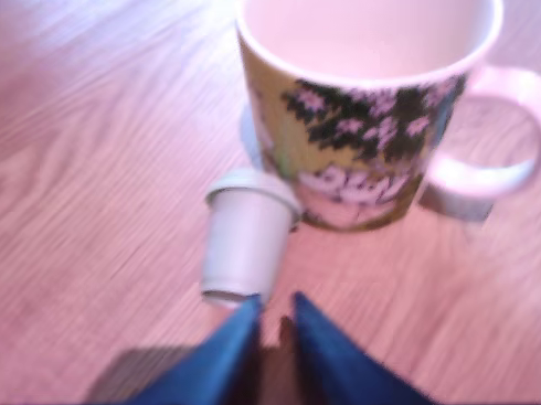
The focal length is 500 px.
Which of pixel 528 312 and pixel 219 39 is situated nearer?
pixel 528 312

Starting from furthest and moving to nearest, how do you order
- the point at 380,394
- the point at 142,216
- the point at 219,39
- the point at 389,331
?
the point at 219,39, the point at 142,216, the point at 389,331, the point at 380,394

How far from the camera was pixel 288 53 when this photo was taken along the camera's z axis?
19.7 cm

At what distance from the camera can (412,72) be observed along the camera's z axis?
202 mm

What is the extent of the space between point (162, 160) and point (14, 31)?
0.490ft

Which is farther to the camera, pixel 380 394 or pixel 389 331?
pixel 389 331

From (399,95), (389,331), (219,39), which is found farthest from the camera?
(219,39)

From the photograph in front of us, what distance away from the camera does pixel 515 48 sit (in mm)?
268

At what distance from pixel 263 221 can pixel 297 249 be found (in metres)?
0.033

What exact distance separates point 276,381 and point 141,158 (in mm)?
120

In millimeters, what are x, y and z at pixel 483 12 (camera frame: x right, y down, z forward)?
(67, -61, 162)

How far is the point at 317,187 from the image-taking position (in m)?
0.180

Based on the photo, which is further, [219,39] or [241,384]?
[219,39]

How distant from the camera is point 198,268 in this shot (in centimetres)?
19.6

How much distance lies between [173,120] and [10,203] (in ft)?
0.273

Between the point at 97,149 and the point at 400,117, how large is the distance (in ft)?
0.490

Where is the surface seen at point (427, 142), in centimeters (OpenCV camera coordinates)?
(5.1, -1.9, 16.5)

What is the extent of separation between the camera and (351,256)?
0.196 m

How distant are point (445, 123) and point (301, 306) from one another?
81 mm

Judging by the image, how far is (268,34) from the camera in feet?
0.594

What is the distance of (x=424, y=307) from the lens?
18.2cm

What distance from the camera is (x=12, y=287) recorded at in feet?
0.635

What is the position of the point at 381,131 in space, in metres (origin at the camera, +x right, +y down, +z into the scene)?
(0.033, -0.021, 0.151)
